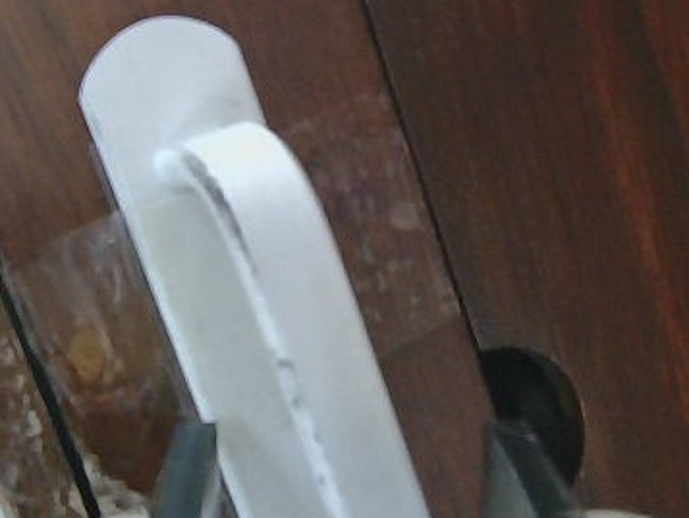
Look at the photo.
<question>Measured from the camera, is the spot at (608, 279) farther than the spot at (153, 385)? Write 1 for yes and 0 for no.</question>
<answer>1</answer>
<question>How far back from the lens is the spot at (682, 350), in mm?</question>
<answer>Approx. 206 millimetres</answer>
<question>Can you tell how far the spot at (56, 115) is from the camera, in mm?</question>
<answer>Approx. 150 millimetres</answer>
